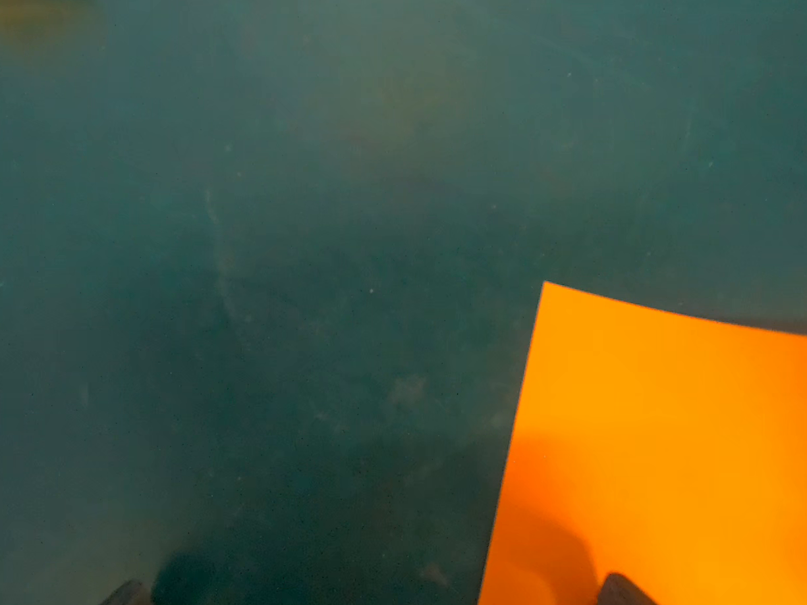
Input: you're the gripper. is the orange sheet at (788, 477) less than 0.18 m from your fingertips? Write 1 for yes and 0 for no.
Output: 1
